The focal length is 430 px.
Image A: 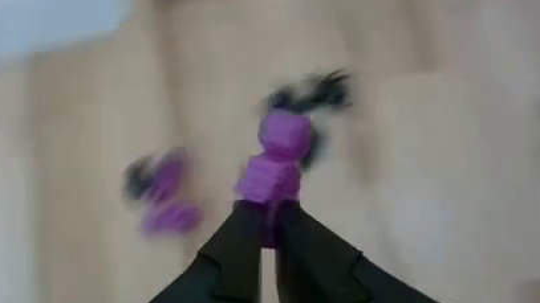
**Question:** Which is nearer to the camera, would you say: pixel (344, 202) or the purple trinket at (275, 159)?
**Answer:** purple trinket at (275, 159)

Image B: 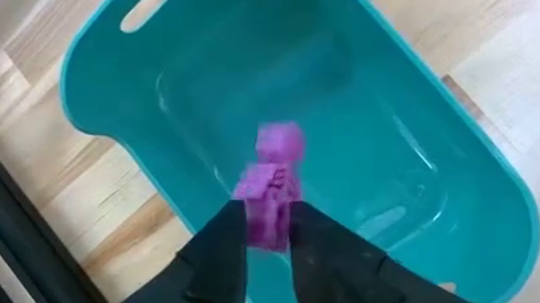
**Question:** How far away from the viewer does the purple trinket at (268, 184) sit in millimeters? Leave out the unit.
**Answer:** 106

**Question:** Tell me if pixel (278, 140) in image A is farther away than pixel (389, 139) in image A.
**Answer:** no

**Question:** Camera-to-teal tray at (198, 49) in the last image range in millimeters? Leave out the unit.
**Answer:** 194

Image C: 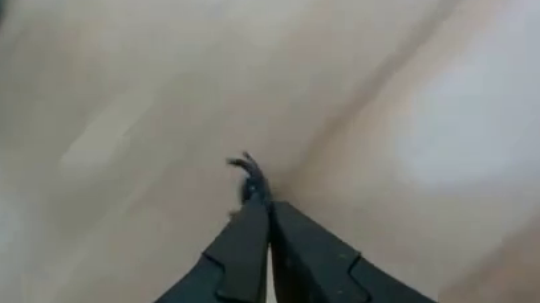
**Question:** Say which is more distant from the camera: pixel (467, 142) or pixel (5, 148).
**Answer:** pixel (5, 148)

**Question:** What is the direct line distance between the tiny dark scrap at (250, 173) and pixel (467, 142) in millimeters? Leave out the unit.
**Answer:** 64

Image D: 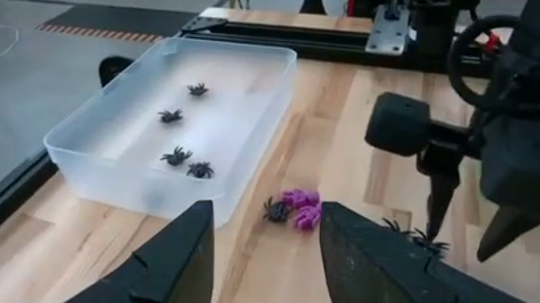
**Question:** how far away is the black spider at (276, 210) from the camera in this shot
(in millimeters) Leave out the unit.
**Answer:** 393

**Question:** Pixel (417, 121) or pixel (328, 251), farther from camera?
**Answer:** pixel (417, 121)

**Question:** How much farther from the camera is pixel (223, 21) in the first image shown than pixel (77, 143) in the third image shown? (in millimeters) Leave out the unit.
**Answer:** 146

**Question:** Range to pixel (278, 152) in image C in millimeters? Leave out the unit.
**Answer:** 136

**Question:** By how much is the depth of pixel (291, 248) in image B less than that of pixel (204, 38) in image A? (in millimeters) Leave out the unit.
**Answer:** 190

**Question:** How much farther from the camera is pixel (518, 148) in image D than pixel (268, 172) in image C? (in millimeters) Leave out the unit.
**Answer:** 106

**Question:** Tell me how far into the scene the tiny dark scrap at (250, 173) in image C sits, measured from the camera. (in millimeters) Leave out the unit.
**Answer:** 137

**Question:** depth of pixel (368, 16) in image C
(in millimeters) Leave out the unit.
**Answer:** 131

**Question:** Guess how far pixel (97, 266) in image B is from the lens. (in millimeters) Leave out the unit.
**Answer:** 226

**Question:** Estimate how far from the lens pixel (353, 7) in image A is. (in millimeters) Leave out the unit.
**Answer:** 288

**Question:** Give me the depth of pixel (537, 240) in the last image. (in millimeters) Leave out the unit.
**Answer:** 373

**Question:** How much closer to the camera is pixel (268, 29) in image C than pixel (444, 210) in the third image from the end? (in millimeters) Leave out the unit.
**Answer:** 50

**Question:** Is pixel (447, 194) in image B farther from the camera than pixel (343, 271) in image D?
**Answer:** yes

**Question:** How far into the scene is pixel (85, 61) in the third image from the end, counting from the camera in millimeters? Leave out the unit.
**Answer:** 152

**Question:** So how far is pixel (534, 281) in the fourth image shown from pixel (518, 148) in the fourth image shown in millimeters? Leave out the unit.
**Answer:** 154

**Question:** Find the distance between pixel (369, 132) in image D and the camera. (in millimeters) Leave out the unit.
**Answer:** 312

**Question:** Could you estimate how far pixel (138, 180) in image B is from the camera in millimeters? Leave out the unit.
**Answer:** 215

